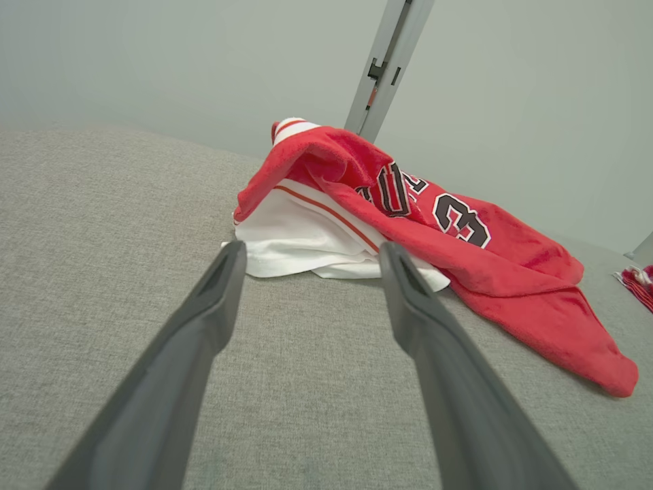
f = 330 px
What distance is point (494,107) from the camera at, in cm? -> About 73 cm
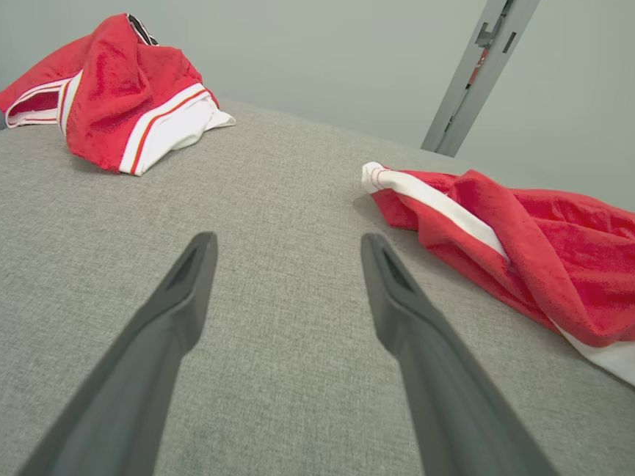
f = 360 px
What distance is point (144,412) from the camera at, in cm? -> About 6 cm
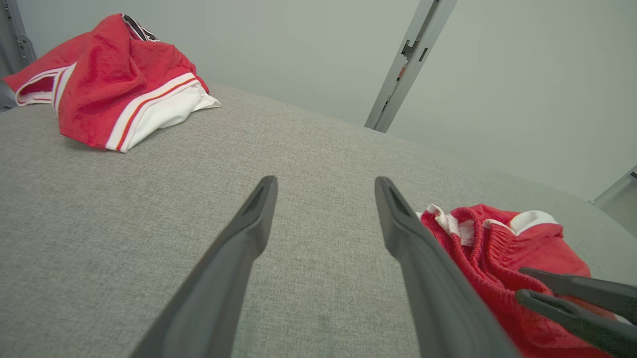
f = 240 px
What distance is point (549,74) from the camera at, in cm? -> About 64 cm
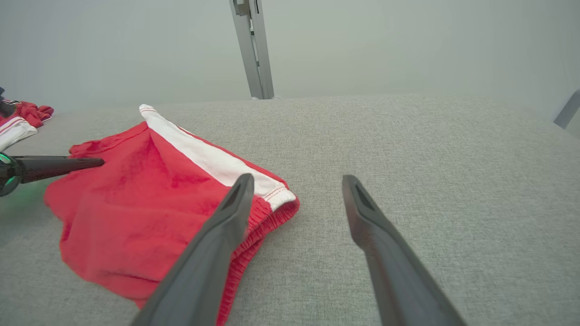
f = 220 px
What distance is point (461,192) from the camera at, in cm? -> About 21 cm
